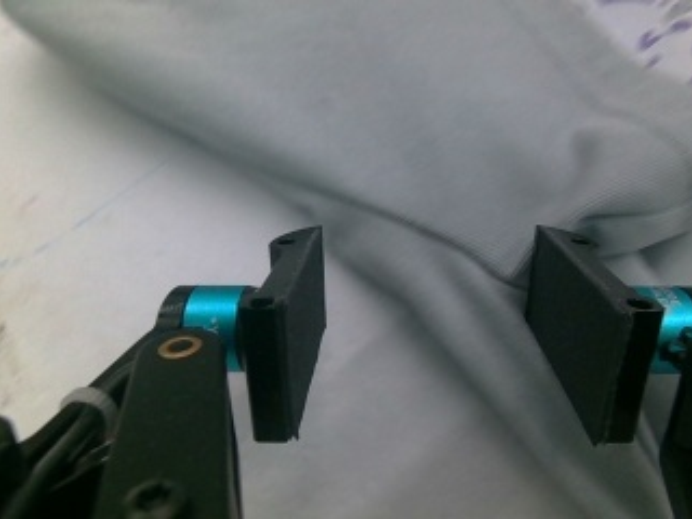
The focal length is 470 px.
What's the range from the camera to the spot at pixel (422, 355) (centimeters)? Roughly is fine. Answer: 11 centimeters
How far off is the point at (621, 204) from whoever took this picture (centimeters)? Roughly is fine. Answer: 9 centimeters
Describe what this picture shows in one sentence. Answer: A black gripper with bright blue parts is held open over a piece of grey fabric lying on a pale surface.
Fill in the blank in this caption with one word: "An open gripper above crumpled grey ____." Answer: Fabric
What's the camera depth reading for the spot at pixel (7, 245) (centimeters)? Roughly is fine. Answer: 14 centimeters
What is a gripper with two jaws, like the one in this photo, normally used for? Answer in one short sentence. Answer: It is used to grasp and hold objects.
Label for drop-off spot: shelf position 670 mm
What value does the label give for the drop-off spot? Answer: 670 mm
